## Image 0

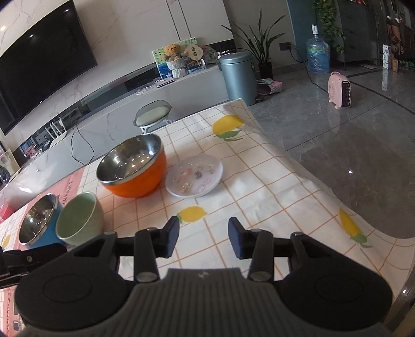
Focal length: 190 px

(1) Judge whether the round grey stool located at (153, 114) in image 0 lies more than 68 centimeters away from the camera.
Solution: yes
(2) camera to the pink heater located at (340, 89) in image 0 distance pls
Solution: 96.4 centimeters
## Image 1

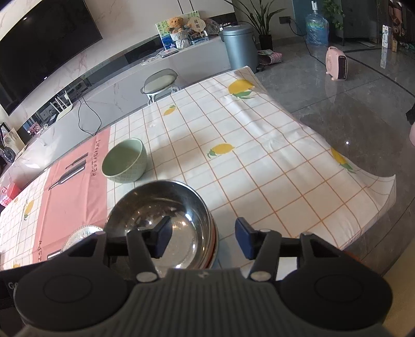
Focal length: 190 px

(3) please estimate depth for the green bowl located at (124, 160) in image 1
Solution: 38.7 centimeters
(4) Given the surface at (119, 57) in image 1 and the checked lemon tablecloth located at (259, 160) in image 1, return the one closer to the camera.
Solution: the checked lemon tablecloth located at (259, 160) in image 1
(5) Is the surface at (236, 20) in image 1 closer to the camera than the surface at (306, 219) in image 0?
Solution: no
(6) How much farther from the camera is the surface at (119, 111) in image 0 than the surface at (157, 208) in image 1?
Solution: 111.0 centimeters
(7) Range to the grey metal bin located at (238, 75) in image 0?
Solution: 123.3 centimeters
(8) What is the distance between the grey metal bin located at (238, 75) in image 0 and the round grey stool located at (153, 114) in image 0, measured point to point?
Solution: 65.4 centimeters
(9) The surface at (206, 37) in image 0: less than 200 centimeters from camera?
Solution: yes
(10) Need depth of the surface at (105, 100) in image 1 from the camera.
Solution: 133.7 centimeters
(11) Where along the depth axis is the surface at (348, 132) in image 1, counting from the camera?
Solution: 78.0 centimeters
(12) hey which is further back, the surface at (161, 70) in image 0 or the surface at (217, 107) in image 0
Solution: the surface at (161, 70) in image 0
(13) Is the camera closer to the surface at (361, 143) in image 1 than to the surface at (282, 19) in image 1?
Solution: yes
